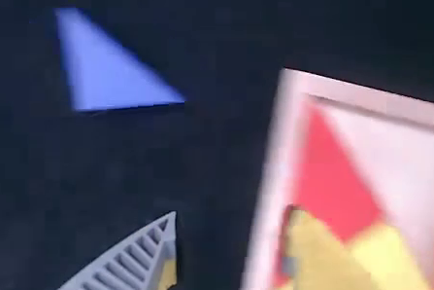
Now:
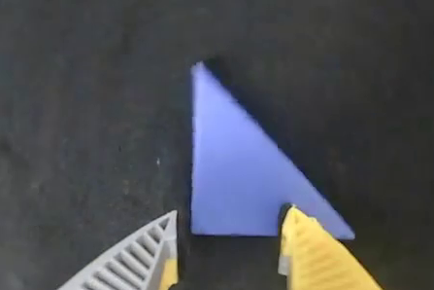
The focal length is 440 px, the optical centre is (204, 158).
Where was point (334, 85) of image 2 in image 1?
[141, 16]
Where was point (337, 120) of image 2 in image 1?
[149, 36]
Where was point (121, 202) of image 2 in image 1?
[31, 111]
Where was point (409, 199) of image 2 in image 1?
[204, 78]
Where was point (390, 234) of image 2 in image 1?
[200, 101]
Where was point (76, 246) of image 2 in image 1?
[7, 145]
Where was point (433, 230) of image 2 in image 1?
[225, 94]
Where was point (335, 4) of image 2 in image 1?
out of view
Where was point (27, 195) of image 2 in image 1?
out of view
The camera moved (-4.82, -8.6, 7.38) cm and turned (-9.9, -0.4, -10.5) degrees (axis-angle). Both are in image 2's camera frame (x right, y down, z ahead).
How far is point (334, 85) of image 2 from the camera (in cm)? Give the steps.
Same point in image 1: (141, 16)
Lens distortion: small
Corrected for the turn = (141, 16) rotated by (9.9, 0.4, 10.5) degrees = (176, -83)
Disparity in y = -83 - 85 = -168 px
Pixels from centre = -83 - 158 = -241 px
Depth = (focal length * move down - pixels from centre * move ahead) / disparity = (440 * (-8.6) - (-241) * 7.38) / (-168) = (-3784 - (-1778.58)) / (-168) = -2005.42 / (-168) = 11.9 cm
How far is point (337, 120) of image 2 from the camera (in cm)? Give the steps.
Same point in image 1: (149, 36)
Lens distortion: small
Corrected for the turn = (149, 36) rotated by (9.9, 0.4, 10.5) degrees = (180, -59)
Disparity in y = -59 - 120 = -179 px
Pixels from centre = -59 - 158 = -217 px
Depth = (focal length * move down - pixels from centre * move ahead) / disparity = (440 * (-8.6) - (-217) * 7.38) / (-179) = (-3784 - (-1601.46)) / (-179) = -2182.54 / (-179) = 12.2 cm
